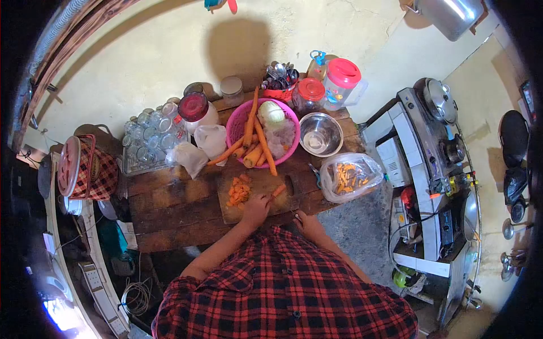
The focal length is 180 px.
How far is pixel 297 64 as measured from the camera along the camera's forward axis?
0.663m

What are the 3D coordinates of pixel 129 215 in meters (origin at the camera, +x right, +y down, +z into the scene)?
(-0.691, 0.239, 0.588)

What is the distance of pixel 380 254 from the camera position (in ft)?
4.493

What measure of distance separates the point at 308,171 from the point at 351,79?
38.9 centimetres

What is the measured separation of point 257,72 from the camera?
639 millimetres

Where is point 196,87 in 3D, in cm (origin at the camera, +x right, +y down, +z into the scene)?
(-29.9, -29.7, 57.0)

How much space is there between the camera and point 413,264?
105.4 cm

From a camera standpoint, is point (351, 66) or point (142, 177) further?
point (142, 177)

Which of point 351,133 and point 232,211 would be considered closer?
point 232,211

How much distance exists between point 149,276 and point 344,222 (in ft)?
6.297

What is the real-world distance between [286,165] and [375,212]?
132.4 cm

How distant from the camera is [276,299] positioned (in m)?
0.179

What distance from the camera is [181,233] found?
22.72 inches

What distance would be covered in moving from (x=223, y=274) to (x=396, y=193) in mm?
1856

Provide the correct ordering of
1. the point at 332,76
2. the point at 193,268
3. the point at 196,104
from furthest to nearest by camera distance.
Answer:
the point at 332,76
the point at 196,104
the point at 193,268

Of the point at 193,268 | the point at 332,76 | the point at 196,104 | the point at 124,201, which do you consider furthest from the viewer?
the point at 124,201

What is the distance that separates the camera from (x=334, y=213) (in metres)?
1.445

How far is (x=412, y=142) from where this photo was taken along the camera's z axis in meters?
1.007

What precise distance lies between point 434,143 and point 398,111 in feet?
1.324

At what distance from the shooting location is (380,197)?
1.519 metres

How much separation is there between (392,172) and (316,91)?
4.494 feet

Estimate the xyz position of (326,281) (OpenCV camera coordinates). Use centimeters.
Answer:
(7.8, 17.6, 21.2)

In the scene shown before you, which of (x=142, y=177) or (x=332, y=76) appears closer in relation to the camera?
(x=332, y=76)
